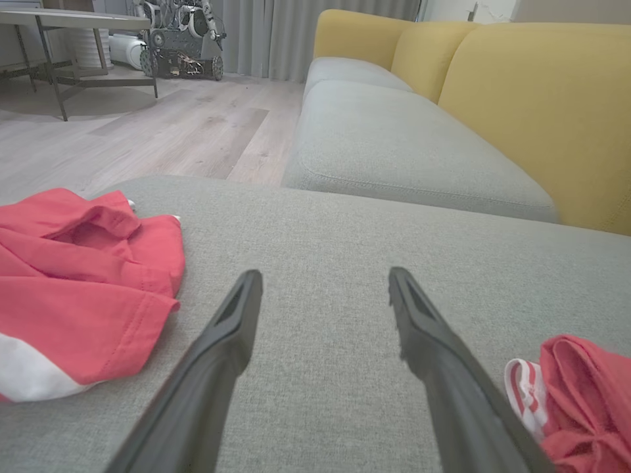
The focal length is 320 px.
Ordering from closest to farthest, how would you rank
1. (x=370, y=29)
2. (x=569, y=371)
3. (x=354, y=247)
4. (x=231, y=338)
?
(x=231, y=338) < (x=569, y=371) < (x=354, y=247) < (x=370, y=29)

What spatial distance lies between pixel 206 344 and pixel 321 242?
0.25 metres

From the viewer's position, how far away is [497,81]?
1010 mm

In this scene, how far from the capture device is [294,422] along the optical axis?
17.5cm

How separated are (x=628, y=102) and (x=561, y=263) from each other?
46.4 centimetres

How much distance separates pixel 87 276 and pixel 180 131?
5.587 ft

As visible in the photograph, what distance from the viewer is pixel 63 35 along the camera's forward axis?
2.59 m

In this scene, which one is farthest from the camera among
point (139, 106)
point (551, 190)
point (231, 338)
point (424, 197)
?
point (139, 106)

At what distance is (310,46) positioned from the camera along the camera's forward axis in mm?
3356

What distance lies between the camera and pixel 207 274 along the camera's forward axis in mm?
266

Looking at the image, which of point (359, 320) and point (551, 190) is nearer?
point (359, 320)

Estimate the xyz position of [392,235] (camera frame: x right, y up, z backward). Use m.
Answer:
(0.084, 0.001, -0.349)

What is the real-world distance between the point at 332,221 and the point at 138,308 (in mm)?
221

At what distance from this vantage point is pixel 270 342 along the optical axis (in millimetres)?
215

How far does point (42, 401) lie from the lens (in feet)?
0.56

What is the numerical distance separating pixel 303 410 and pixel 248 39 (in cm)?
384.0

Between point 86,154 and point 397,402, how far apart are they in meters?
1.57

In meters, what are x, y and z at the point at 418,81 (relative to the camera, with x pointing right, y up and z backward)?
(0.568, 0.854, -1.780)

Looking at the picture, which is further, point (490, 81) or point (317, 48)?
point (317, 48)

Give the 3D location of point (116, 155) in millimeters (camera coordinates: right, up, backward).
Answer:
(-826, 338, -1353)

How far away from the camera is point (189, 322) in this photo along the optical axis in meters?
0.22

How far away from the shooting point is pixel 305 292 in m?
0.26

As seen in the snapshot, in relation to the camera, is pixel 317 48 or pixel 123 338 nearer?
pixel 123 338
